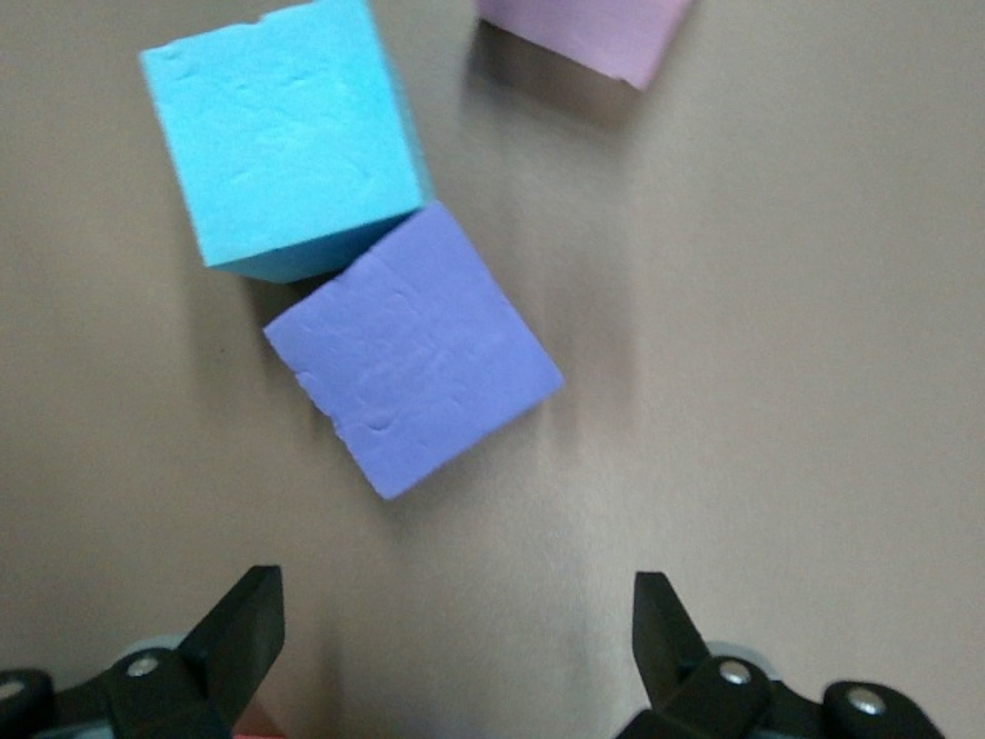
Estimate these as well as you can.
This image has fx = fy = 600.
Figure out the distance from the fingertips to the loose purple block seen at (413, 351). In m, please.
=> Around 0.070 m, I'd say.
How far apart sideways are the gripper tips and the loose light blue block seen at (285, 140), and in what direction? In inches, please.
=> 1.8 in left to line up with the loose light blue block seen at (285, 140).
